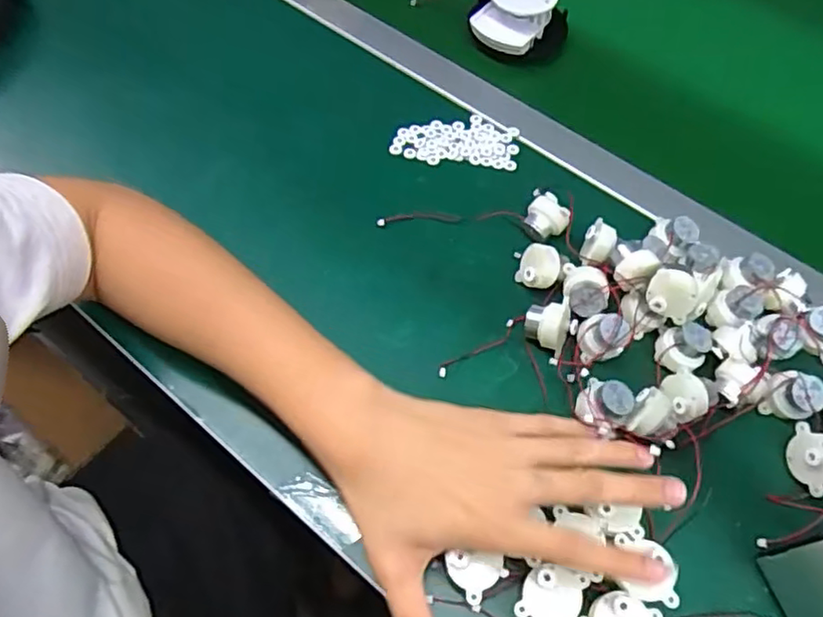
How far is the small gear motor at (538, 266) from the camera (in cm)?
46.5
